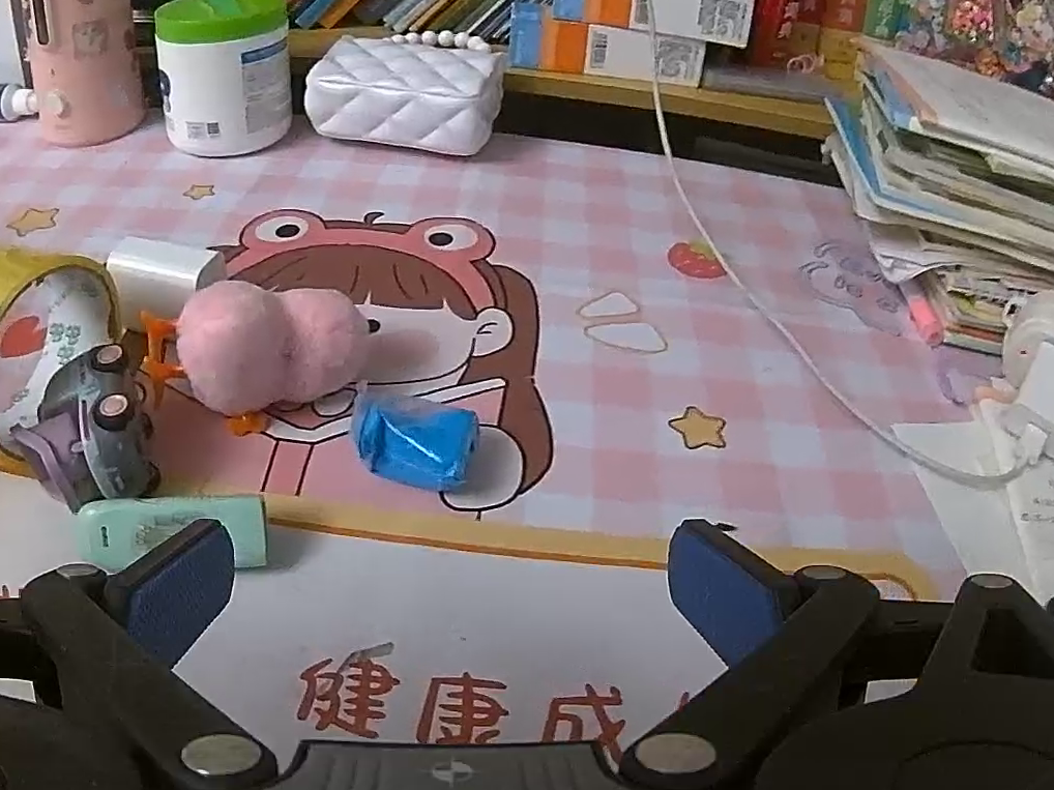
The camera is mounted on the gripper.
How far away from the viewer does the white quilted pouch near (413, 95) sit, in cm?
47.9
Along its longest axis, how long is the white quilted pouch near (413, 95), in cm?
13.0
